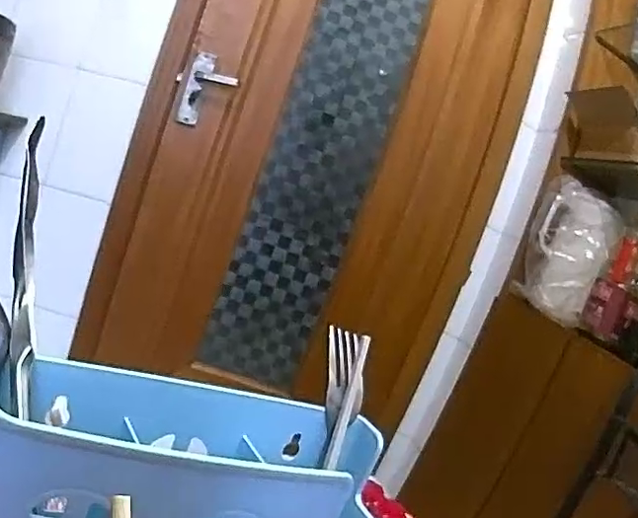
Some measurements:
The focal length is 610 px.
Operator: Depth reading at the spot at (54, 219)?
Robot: 4.4 ft.
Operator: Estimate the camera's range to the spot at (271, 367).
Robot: 4.9 ft.
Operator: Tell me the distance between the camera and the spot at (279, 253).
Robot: 4.8 ft.
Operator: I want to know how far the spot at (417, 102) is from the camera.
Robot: 4.8 ft.
